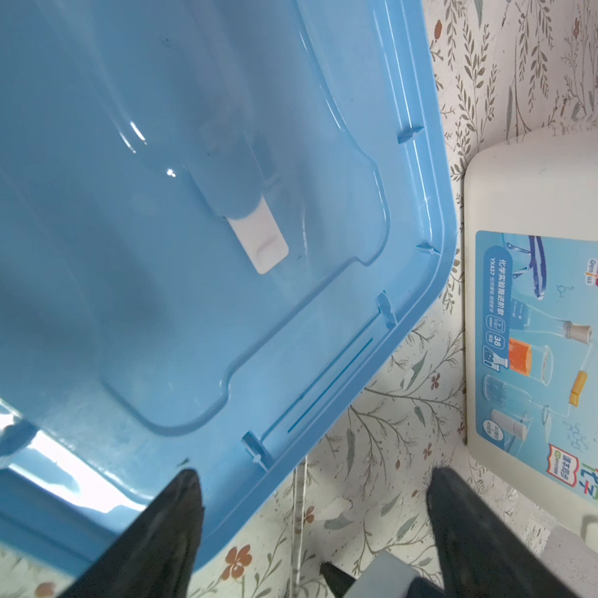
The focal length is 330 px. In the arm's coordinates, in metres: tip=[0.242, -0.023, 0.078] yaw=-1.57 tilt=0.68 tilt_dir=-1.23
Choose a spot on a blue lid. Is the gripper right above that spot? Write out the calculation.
Blue lid: pixel (163, 223)
Where the gripper would land: (218, 384)
Gap right in the picture: about -0.015 m
Gap up in the picture: about 0.066 m
Picture right, in the arm's axes = (cos(yaw), sin(yaw)) = (cos(-1.57), sin(-1.57)) = (0.001, -1.000)
Picture up, in the arm's axes = (-sin(yaw), cos(yaw)) = (1.000, 0.001)
Move = gap right * picture right + gap up * picture up = -0.015 * (0.001, -1.000) + 0.066 * (1.000, 0.001) = (0.066, 0.015) m
Target = tip + move = (0.242, -0.023) + (0.066, 0.015) = (0.308, -0.008) m
Distance to move = sqrt(0.066^2 + 0.015^2) = 0.068 m
Lined up (within 0.02 m)? 0.068 >= 0.02, so no
